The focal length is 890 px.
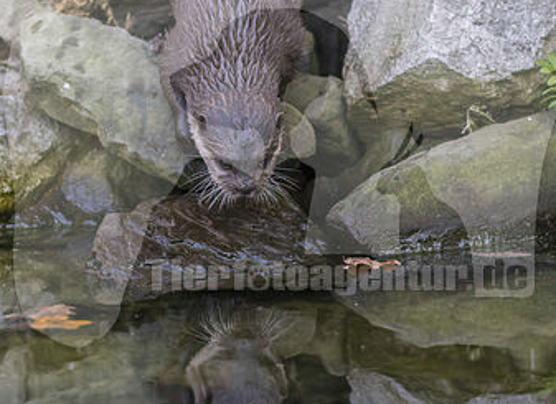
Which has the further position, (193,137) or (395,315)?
(193,137)

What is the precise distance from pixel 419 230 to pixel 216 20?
1.25 meters

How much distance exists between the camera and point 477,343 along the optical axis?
245cm

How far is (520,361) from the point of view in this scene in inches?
91.2

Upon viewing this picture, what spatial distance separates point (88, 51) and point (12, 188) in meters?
0.73

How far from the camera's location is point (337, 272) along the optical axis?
3.17m

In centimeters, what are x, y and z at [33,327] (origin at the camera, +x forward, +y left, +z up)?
(276, 75, -39)

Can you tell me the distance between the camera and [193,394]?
7.33 ft

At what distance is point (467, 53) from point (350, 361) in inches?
63.9

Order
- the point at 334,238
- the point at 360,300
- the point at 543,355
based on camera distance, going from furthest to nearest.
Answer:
1. the point at 334,238
2. the point at 360,300
3. the point at 543,355

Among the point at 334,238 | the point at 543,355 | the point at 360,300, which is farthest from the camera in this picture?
the point at 334,238

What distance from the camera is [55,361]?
8.09 feet

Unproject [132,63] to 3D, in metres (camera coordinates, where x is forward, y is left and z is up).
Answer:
(4.06, 0.66, 0.63)

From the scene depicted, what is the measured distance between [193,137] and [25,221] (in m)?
1.03

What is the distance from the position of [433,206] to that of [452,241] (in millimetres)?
157

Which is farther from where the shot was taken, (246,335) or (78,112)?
(78,112)

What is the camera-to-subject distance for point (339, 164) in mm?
3944

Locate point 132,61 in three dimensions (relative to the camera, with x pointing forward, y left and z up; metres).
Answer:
(4.06, 0.66, 0.64)

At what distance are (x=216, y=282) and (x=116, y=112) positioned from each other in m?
1.19

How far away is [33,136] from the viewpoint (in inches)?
165

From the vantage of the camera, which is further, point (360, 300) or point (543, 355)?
point (360, 300)

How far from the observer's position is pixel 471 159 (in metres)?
3.30

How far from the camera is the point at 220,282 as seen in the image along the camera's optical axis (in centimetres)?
313
